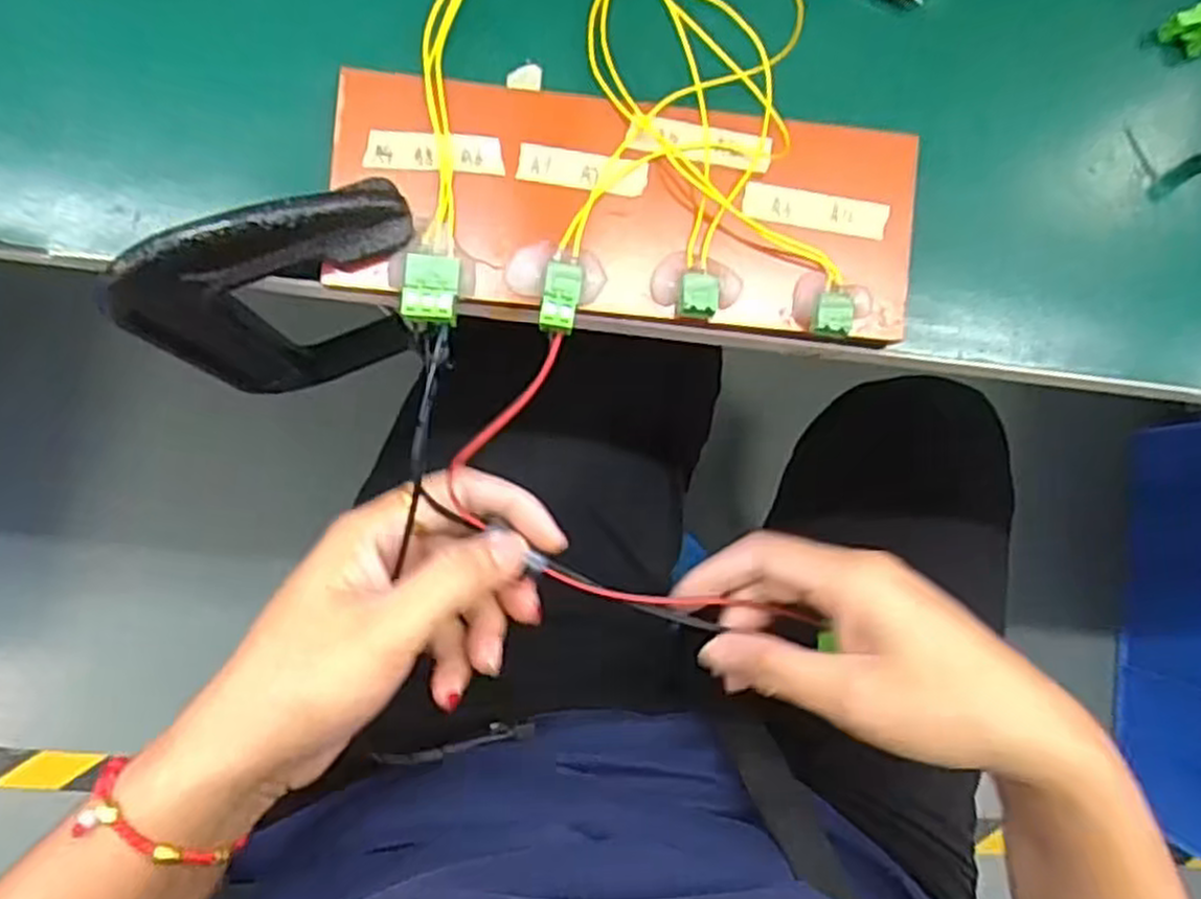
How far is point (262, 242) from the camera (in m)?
0.296
